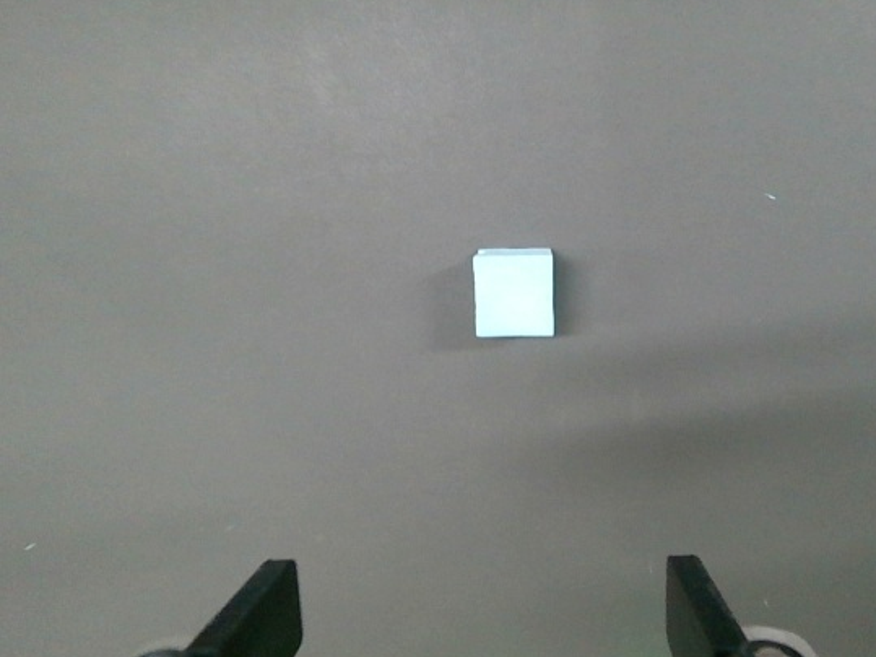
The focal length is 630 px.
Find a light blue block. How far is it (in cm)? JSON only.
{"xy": [516, 293], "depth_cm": 47.7}
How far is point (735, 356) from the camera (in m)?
0.527
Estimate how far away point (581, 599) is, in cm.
58.0
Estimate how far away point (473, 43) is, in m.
0.471
